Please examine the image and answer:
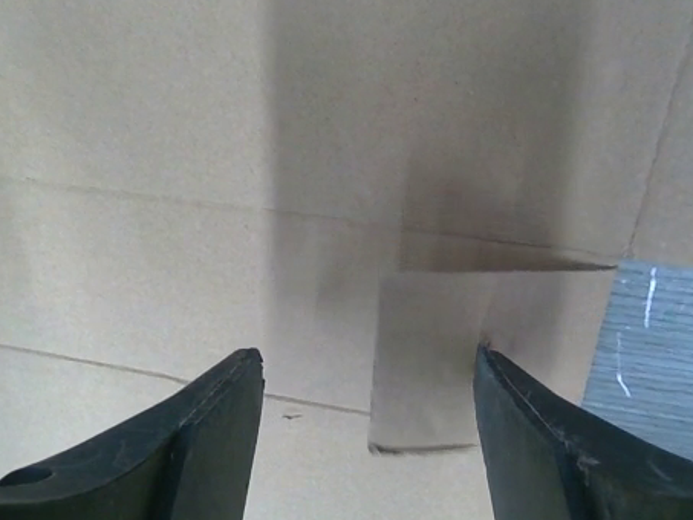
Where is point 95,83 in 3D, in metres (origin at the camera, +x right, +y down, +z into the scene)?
(-0.066, -0.046, 0.162)

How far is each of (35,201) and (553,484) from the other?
0.543ft

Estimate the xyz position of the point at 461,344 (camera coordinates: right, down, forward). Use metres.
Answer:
(0.032, 0.024, 0.168)

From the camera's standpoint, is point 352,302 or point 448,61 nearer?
point 448,61

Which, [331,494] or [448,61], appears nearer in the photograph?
[448,61]

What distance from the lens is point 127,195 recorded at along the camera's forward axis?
0.174 m

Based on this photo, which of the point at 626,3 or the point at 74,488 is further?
the point at 626,3

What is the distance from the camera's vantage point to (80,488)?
6.6cm

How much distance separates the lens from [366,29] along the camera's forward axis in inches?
5.48

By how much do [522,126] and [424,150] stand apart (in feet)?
0.078

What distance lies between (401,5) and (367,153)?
0.035 meters

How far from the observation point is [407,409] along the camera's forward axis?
182mm

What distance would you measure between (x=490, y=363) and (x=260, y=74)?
0.088 m

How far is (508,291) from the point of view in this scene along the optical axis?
6.14 inches

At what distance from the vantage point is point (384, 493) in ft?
0.656

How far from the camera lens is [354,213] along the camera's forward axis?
0.159m

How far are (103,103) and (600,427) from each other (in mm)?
144

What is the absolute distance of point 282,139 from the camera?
0.156 meters

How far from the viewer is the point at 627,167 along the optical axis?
0.449 feet

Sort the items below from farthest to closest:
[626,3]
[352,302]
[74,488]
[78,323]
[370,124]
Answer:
[78,323] > [352,302] > [370,124] > [626,3] > [74,488]

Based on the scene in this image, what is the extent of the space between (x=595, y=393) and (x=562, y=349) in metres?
0.018

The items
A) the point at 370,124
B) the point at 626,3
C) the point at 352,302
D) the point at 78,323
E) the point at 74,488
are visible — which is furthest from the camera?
the point at 78,323

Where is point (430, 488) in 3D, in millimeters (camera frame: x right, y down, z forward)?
(28, 75, 194)
